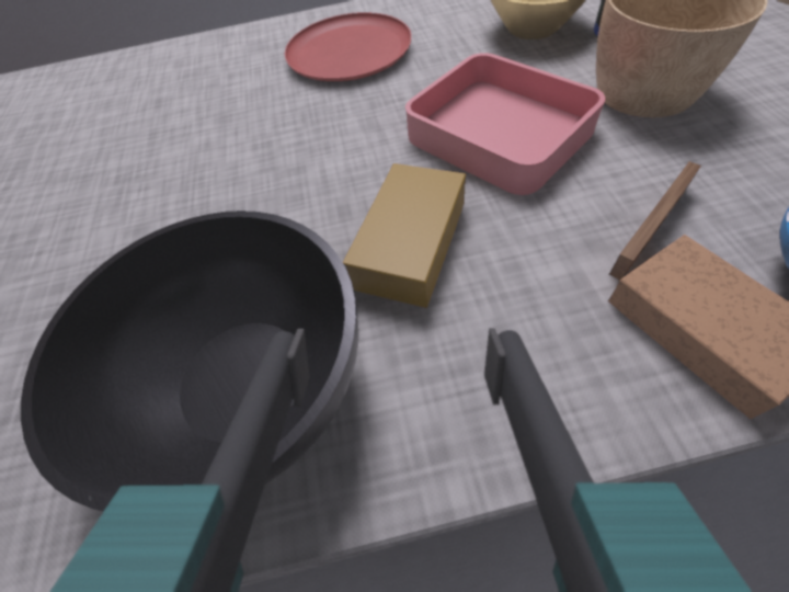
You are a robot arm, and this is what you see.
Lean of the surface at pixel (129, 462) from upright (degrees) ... 38°
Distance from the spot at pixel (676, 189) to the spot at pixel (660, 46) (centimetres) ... 11.0 centimeters
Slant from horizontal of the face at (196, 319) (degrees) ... 38°
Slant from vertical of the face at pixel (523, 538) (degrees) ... 90°
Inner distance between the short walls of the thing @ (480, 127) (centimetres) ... 12.3 centimeters
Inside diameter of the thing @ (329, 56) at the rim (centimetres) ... 13.7 centimeters
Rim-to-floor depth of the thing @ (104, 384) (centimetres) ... 5.9 centimeters
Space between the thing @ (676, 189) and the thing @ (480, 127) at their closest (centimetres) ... 7.5 centimeters
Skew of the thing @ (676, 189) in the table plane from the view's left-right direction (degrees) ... 48°
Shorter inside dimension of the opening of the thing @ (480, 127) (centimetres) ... 10.4 centimeters
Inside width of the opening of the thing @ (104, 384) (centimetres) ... 14.8 centimeters
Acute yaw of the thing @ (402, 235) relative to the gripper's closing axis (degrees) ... 70°
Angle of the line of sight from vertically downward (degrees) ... 34°
